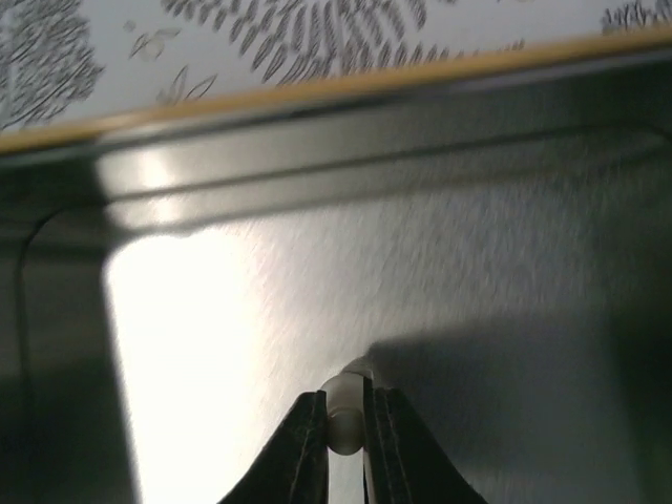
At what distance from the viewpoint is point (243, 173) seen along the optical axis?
0.378 ft

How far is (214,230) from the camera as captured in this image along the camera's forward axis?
0.121m

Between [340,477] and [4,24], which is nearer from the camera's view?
[340,477]

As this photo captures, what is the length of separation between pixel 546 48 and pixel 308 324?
8.1 cm

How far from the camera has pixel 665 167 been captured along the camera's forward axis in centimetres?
10.8

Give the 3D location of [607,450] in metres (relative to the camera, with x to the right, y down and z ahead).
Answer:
(0.067, 0.049, 0.108)

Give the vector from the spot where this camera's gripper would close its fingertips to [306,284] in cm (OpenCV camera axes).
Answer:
(-1.1, -2.6, 2.3)

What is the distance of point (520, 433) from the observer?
111mm

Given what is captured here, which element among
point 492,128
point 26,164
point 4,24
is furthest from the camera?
point 4,24

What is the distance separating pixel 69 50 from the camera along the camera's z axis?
13.3 centimetres

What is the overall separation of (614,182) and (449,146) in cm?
4.2

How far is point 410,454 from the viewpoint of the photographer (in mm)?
65

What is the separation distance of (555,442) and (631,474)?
0.019 meters

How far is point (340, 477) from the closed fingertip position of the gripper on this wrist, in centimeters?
3.0

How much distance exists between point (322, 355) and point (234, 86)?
78 millimetres

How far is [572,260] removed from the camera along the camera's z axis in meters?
0.111

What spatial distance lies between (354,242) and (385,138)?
0.029m

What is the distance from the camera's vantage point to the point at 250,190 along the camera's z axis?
0.120 m

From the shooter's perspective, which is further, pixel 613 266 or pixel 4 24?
pixel 4 24

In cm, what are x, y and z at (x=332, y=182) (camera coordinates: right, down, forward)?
(-0.1, -1.8, 11.8)

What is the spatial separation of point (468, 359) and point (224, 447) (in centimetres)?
6.8

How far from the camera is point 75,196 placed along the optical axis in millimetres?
117

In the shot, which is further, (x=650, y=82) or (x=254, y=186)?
(x=254, y=186)

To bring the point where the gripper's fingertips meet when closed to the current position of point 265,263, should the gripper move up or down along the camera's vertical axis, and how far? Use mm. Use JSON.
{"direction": "up", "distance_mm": 32}

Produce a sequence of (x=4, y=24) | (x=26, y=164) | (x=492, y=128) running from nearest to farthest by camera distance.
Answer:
(x=26, y=164) → (x=492, y=128) → (x=4, y=24)

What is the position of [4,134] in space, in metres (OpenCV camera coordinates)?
(-0.098, -0.035, 0.135)

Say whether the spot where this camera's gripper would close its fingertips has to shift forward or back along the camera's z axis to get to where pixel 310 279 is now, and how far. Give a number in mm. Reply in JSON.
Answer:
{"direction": "forward", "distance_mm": 23}
